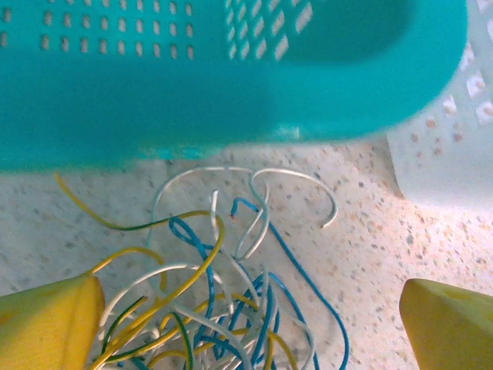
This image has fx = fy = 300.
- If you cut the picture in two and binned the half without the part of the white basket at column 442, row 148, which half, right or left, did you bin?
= left
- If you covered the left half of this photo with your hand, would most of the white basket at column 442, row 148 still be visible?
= yes
